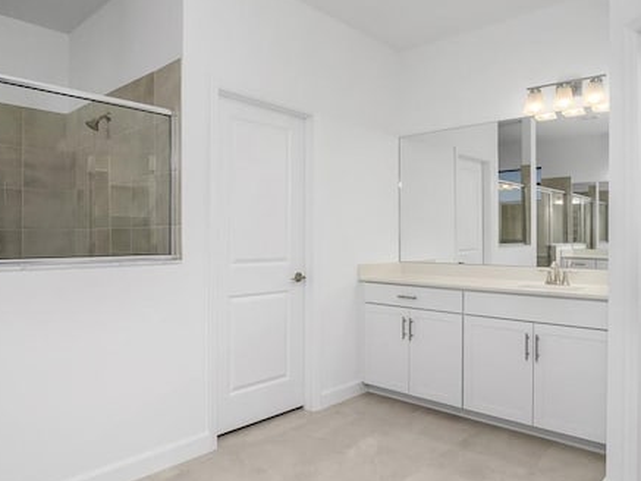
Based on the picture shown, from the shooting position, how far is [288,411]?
329 centimetres

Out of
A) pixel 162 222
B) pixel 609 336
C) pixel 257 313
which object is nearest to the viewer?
pixel 609 336

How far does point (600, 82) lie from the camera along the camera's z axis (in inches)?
115

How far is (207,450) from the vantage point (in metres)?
2.71

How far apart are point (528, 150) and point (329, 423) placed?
2.20 metres

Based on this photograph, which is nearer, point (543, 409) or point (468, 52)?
point (543, 409)

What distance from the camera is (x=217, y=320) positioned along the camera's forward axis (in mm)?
2845

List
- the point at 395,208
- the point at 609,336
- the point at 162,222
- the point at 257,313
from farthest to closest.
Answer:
1. the point at 395,208
2. the point at 257,313
3. the point at 162,222
4. the point at 609,336

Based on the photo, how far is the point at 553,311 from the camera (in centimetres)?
263

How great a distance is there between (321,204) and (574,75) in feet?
5.95

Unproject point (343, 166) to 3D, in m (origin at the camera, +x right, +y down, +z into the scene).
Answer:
(0.17, -0.53, 3.53)

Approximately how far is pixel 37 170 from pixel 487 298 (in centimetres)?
240

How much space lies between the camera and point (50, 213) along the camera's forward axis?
2.26 m

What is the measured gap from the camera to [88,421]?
7.59ft

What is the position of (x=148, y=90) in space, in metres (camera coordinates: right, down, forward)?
(-0.96, -0.85, 2.87)

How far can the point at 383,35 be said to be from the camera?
3701 millimetres

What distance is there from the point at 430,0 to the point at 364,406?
2697mm

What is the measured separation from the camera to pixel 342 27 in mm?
3535

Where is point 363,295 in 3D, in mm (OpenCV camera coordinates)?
(318, 404, 3646)

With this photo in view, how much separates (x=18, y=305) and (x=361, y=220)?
2220 mm

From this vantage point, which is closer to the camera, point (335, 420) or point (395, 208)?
point (335, 420)

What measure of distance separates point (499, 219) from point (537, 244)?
31 centimetres

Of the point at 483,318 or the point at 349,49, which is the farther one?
the point at 349,49
